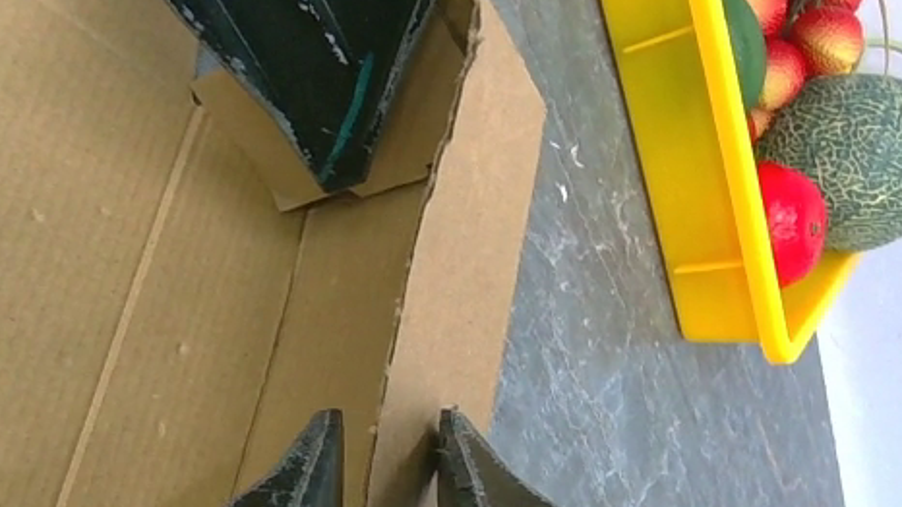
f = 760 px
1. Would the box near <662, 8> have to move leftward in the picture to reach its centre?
yes
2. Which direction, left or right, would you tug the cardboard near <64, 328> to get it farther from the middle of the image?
left
